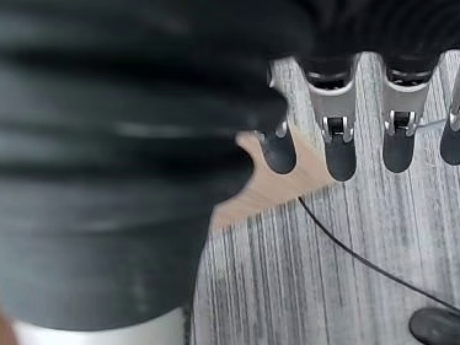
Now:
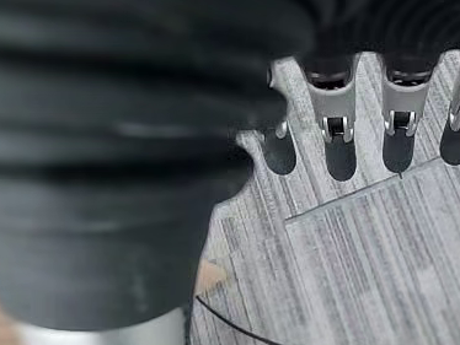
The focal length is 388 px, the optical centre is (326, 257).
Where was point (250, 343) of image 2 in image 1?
[347, 255]
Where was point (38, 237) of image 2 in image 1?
on the gripper
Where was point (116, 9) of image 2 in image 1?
on the gripper
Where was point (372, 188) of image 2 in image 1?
out of view
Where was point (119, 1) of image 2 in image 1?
on the gripper
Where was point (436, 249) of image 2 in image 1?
out of view
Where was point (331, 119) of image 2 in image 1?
on the gripper
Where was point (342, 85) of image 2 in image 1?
on the gripper
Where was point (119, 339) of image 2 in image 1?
on the gripper
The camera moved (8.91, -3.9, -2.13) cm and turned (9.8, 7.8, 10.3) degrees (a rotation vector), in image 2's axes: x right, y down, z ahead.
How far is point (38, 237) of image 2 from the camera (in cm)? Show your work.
Same point in image 1: it moves with the camera, so can't triangulate
Estimated depth ≈ 4.7 cm
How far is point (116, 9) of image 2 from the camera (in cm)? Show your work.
Same point in image 1: it moves with the camera, so can't triangulate
Estimated depth ≈ 3.8 cm
